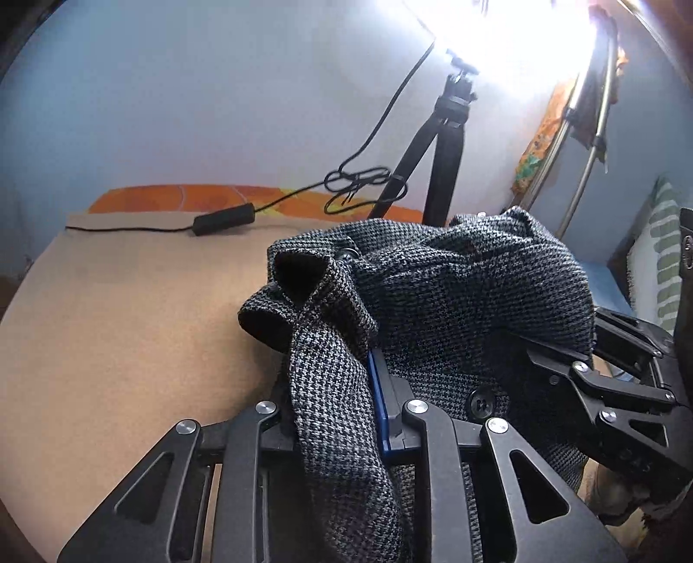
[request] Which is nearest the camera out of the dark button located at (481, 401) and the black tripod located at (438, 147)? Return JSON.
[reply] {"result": "dark button"}
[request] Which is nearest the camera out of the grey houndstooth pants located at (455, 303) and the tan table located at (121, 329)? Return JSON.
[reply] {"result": "grey houndstooth pants"}
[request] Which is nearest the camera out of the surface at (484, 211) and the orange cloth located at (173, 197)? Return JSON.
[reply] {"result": "orange cloth located at (173, 197)"}
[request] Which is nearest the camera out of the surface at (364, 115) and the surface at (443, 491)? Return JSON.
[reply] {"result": "surface at (443, 491)"}
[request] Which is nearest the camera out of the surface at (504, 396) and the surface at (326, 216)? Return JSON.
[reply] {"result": "surface at (504, 396)"}
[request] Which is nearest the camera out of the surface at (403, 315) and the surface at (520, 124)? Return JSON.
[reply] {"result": "surface at (403, 315)"}
